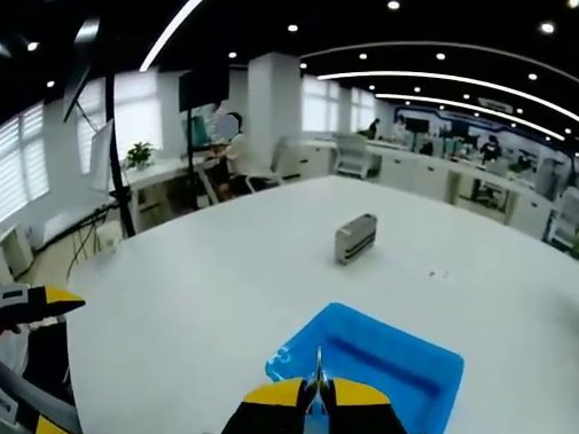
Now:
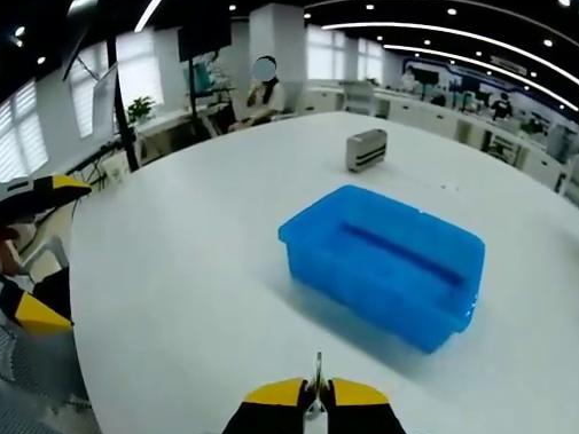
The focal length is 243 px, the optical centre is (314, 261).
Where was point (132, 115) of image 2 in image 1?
[132, 159]
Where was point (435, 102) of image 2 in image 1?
[425, 151]
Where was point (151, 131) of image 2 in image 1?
[149, 181]
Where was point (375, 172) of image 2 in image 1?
[364, 261]
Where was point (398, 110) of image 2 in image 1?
[389, 165]
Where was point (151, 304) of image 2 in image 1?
[153, 408]
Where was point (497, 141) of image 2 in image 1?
[486, 185]
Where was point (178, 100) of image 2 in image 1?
[177, 148]
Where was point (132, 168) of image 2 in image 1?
[128, 233]
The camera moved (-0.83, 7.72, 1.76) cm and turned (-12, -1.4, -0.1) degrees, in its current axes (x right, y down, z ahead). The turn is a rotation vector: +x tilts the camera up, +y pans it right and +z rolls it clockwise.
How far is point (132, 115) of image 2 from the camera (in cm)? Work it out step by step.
Same point in image 1: (132, 159)
Lens distortion: too large to triangulate
Depth ≈ 182.8 cm
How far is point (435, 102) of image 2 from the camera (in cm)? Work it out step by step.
Same point in image 1: (425, 151)
Lens distortion: too large to triangulate
Depth ≈ 393.8 cm
